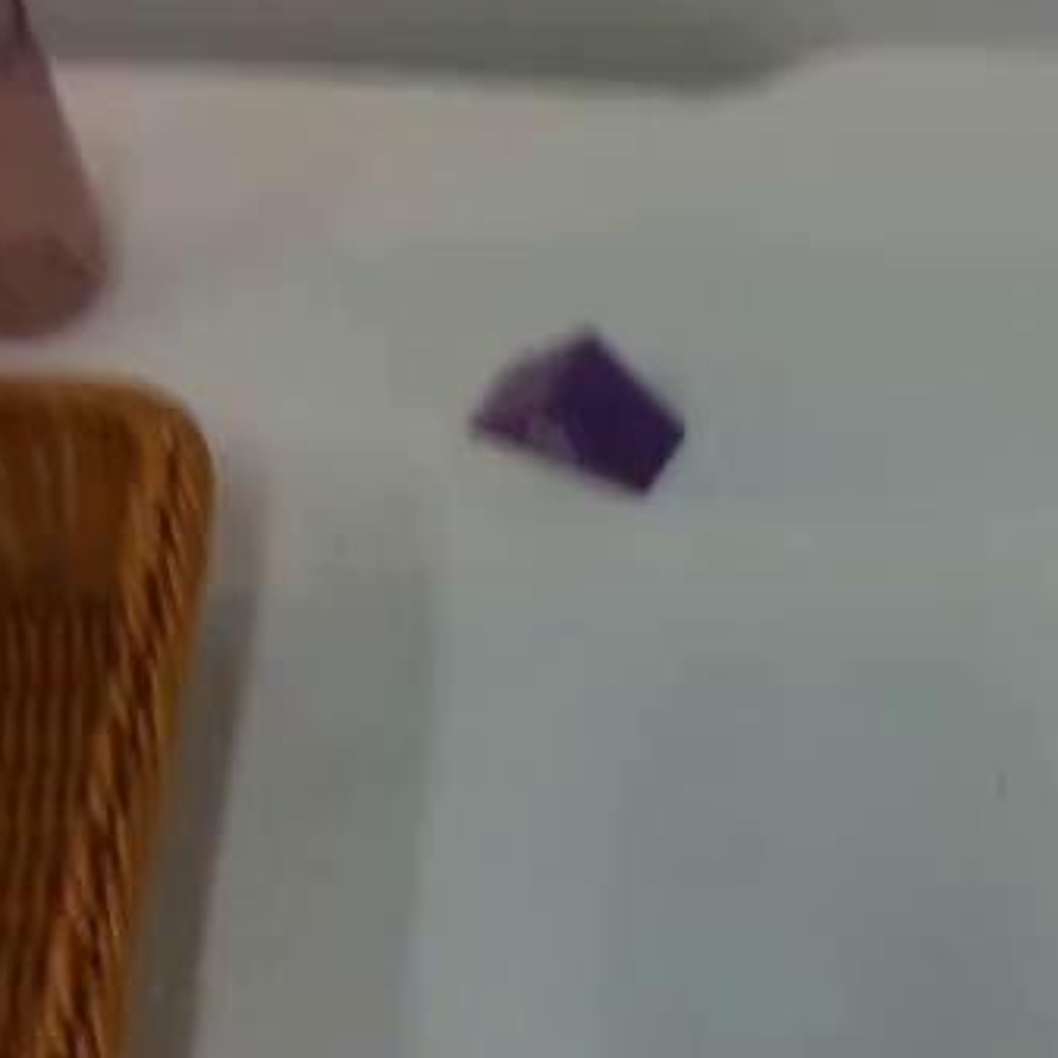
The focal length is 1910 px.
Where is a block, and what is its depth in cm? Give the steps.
Location: (582, 412)
Edge pixels: (502, 371), (681, 439)
Size in the image = √((681 − 502)² + (439 − 371)²) = 191 px
Physical size ≈ 5.7 cm
Distance = focal length × physical size ÷ size in the image = 1910 × 5.7 ÷ 191 = 57.0 cm
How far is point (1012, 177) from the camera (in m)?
0.60
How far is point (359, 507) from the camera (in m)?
0.54
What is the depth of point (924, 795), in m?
0.49
